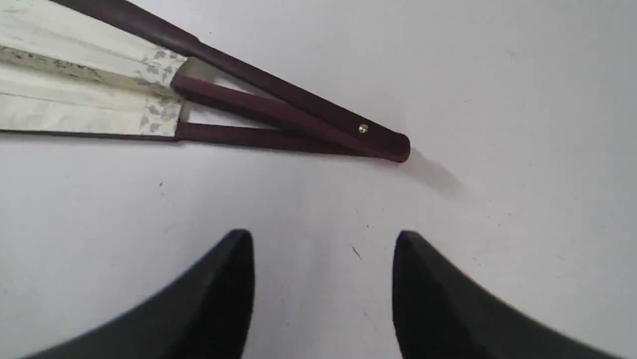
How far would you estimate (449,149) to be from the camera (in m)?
0.25

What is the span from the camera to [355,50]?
0.26 meters

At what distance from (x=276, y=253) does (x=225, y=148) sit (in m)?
0.07

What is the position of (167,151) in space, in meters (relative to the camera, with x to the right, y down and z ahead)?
(-0.093, 0.000, 0.269)

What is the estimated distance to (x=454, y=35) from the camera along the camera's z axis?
0.840 ft

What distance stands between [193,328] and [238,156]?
19.8 cm

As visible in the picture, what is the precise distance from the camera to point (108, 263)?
26.0 cm

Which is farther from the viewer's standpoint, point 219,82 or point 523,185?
point 219,82

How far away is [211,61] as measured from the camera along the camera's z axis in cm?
27.2

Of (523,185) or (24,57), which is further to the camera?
(24,57)

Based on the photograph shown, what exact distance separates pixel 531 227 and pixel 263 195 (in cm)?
14.3

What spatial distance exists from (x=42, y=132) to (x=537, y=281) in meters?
0.30

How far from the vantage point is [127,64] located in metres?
0.28

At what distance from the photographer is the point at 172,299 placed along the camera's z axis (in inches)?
3.11

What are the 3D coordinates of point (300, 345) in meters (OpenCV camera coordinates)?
(-0.012, 0.100, 0.236)

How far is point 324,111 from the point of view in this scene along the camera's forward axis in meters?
0.25

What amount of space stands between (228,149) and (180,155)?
2.9cm

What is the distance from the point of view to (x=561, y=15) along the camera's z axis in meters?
0.25

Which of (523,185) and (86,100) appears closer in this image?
(523,185)

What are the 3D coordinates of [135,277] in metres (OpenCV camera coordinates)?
(-0.106, 0.071, 0.256)

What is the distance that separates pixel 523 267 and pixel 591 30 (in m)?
0.13
